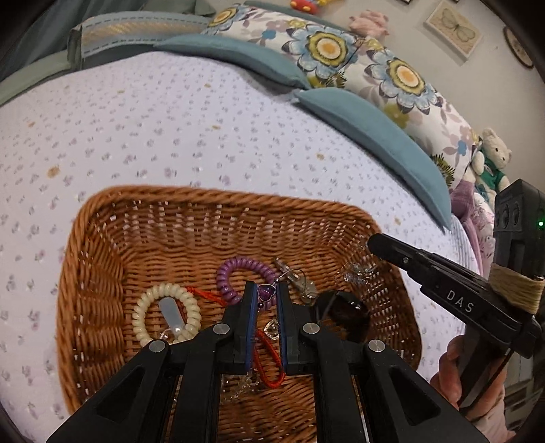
What depth does the camera see the wicker basket at (218, 204) at?

~0.162 m.

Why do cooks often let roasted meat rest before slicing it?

Resting helps the meat hold on to its juices when it is cut.

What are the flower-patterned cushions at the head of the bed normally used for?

They are normally used for resting your head or leaning back on.

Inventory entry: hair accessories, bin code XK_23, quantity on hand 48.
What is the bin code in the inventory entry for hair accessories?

XK_23

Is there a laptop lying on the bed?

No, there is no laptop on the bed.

Depth estimate for pixel (349, 144), please.

~0.512 m.

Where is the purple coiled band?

The purple coiled band is in the brown wicker basket.

